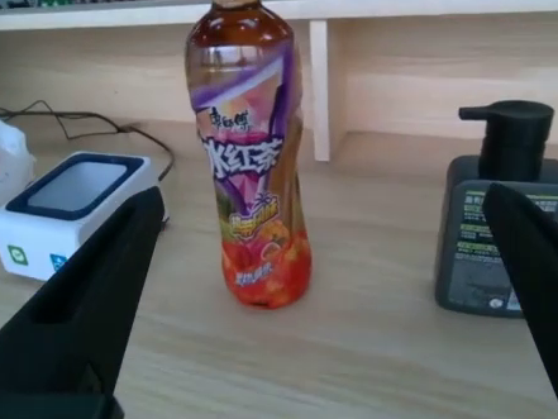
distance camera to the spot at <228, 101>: 20.9 centimetres.
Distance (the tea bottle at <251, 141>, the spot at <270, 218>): 5.4 centimetres.
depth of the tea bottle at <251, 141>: 21.9 centimetres.
